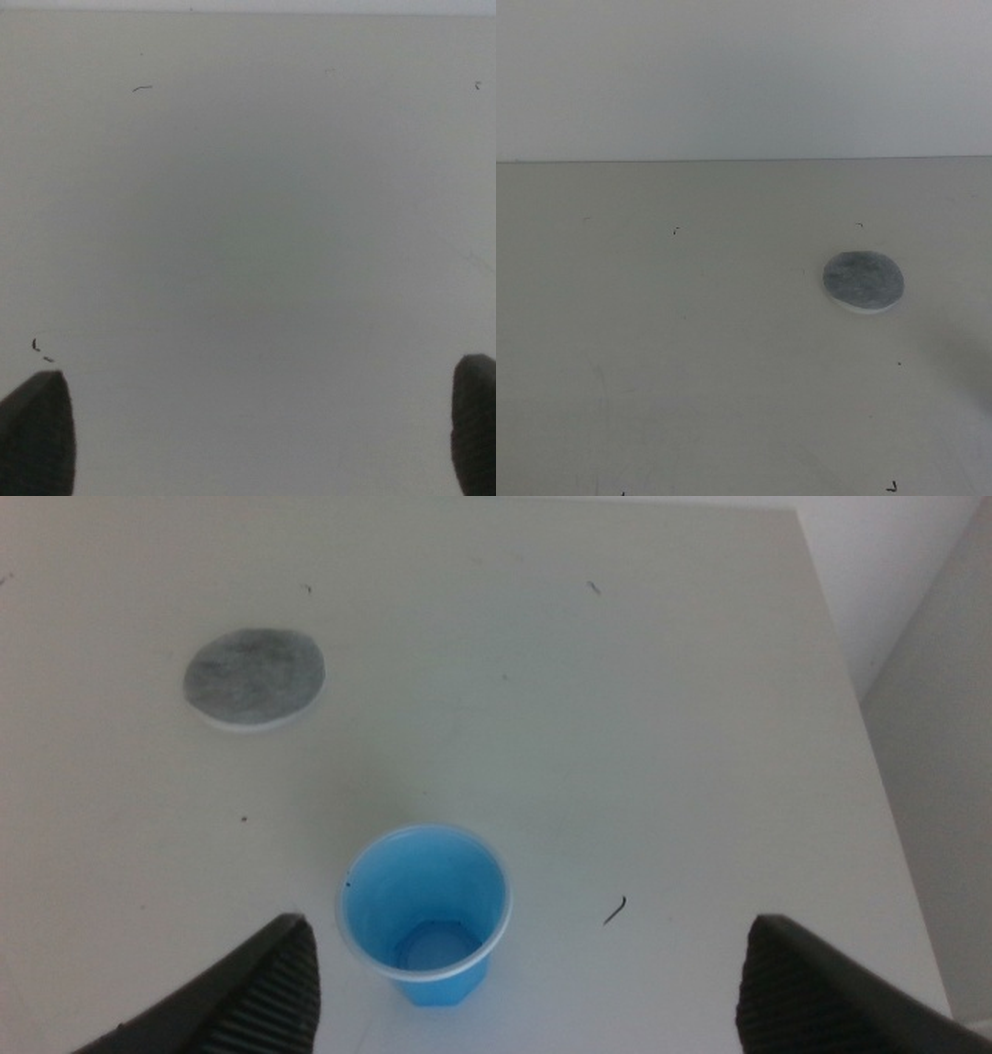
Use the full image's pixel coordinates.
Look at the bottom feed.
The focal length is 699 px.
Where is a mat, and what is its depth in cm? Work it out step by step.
Location: (254, 679)
Endpoints: (183, 680), (324, 680)
Size in pixels = 324 - 183 = 141 px
True size ≈ 9.1 cm
Depth = focal length × true size / size in pixels = 699 × 9.1 / 141 = 45.1 cm
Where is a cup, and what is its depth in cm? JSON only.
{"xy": [425, 910], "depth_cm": 34.5}
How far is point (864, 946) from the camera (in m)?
0.347
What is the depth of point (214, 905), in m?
0.365
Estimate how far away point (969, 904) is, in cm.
55.2
